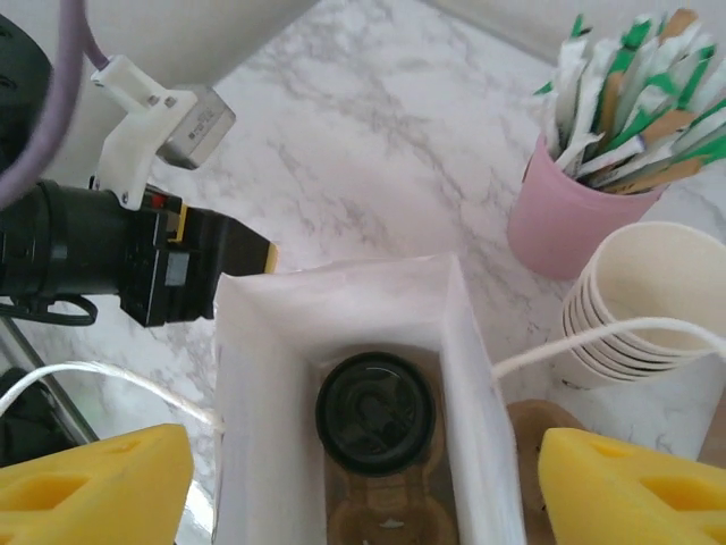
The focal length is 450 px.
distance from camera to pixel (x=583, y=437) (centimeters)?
Roughly 8 cm.
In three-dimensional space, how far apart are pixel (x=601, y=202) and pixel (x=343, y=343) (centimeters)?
approx 23 cm
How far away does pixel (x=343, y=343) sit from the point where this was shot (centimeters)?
The depth is 34 cm.
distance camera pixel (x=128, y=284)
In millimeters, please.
Roughly 235 mm from the viewpoint.
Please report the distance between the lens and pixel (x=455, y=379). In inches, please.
Depth: 10 in.
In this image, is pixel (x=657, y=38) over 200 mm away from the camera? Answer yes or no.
Yes
